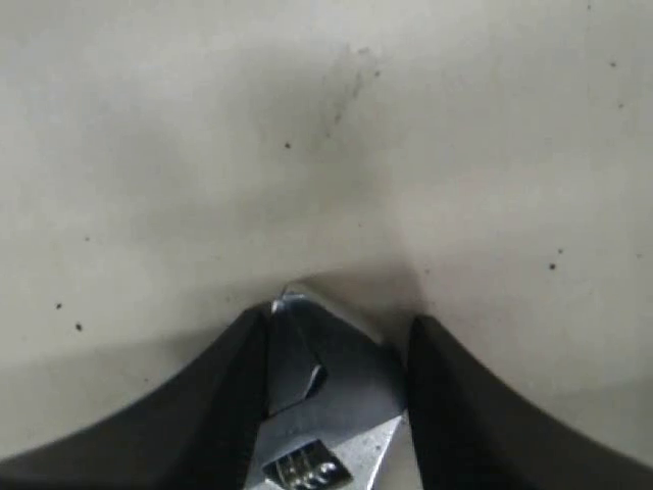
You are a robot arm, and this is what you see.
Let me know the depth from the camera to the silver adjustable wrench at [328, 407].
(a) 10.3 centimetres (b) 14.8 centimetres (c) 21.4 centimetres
a
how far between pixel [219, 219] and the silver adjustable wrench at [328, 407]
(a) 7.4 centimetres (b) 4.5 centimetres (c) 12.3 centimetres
b
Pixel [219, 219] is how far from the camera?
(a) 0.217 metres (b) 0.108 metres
b
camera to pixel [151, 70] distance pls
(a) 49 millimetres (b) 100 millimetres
b
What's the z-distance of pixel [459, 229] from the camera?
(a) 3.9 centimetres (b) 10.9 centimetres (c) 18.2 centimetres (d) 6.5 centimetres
b
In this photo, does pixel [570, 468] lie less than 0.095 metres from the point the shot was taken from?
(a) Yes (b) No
a
